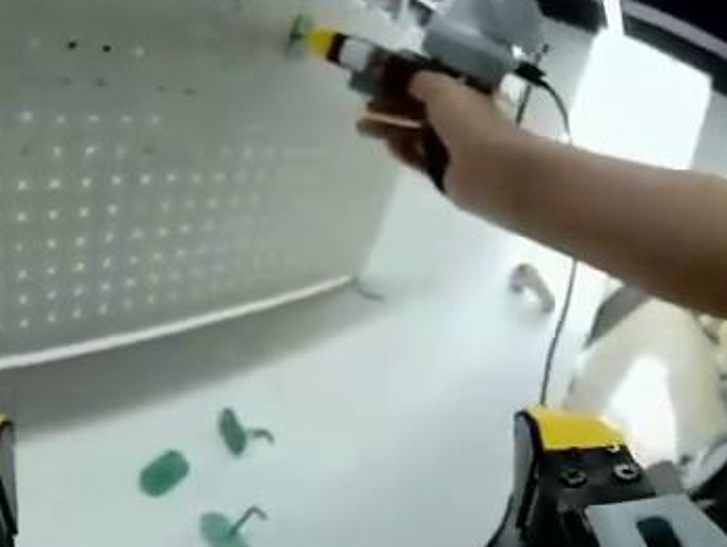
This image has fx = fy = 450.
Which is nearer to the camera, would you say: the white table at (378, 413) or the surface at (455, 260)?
the white table at (378, 413)
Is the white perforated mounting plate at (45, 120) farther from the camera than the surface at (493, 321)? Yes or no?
no
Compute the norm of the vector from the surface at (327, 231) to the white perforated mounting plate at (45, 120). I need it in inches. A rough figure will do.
around 15 in
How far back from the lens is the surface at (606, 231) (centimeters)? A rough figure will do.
around 21 cm
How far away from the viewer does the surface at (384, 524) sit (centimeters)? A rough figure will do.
around 34 cm
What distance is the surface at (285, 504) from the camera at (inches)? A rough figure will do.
around 13 in
